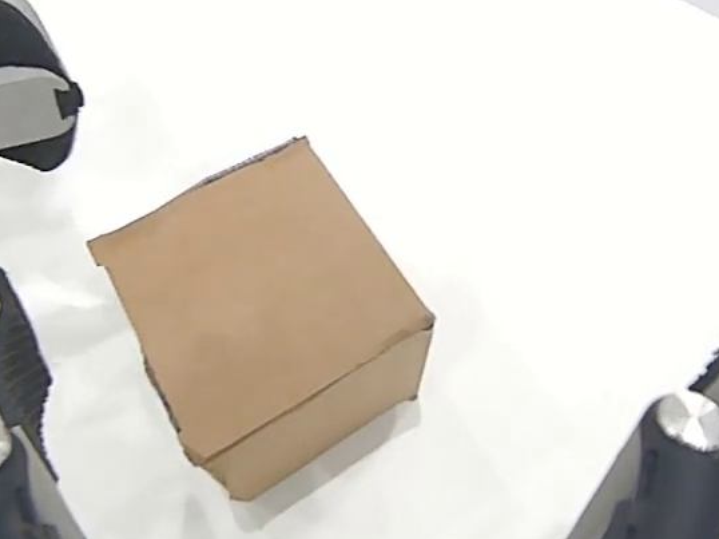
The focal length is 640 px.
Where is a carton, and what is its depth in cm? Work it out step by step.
Position in the image: (267, 312)
Endpoints: (151, 381), (388, 255)
Apparent size = sqrt((388 - 151)**2 + (381 - 255)**2) = 268 px
Actual size ~ 7.9 cm
Distance from the camera = focal length * actual size / apparent size = 640 * 7.9 / 268 = 18.9 cm
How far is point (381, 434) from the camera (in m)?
0.252
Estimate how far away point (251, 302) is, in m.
0.194
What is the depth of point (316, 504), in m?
0.239
